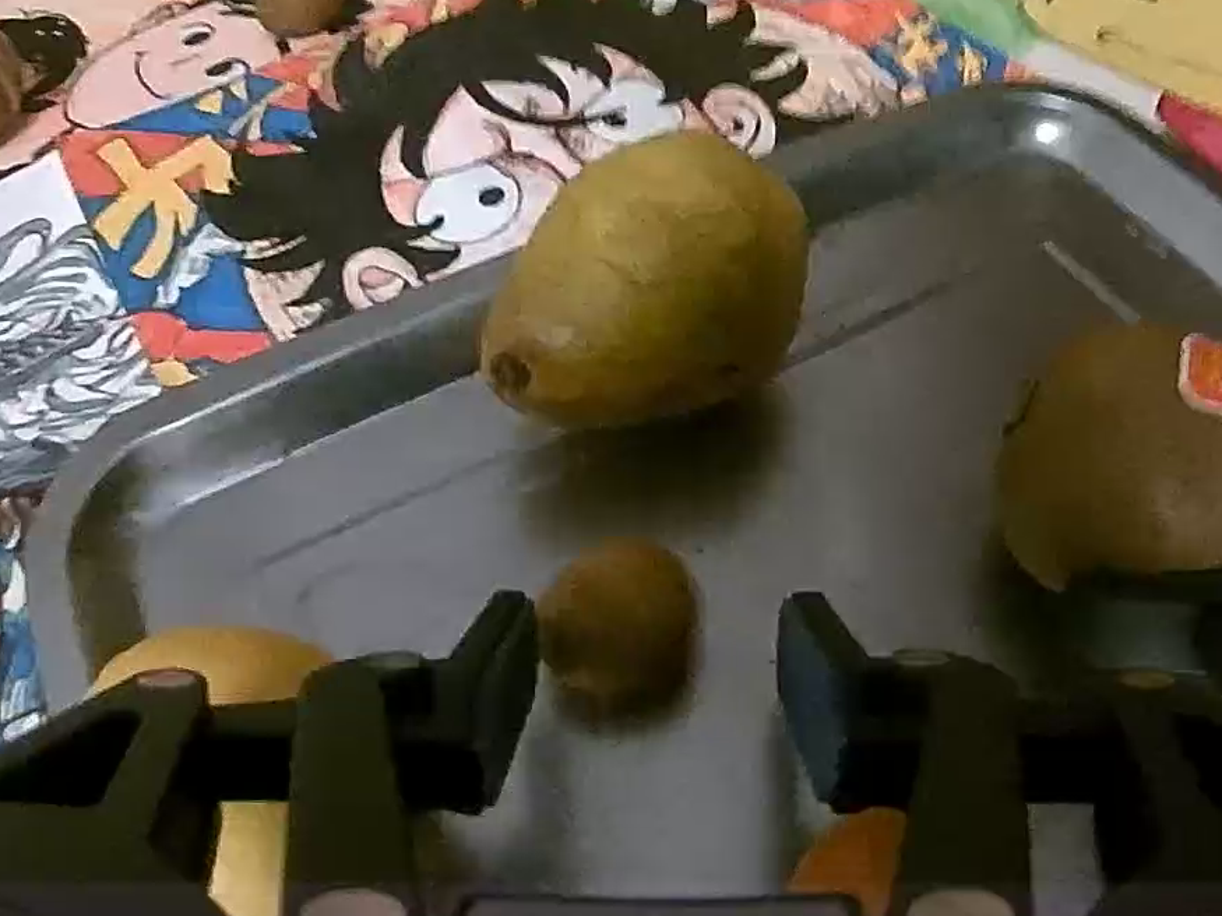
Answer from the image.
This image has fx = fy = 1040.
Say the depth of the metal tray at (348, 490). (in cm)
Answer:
21.1cm.
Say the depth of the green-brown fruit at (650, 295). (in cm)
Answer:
18.7cm.
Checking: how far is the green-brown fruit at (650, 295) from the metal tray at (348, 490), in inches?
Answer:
3.1in.
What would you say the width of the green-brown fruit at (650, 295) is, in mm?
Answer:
55mm.
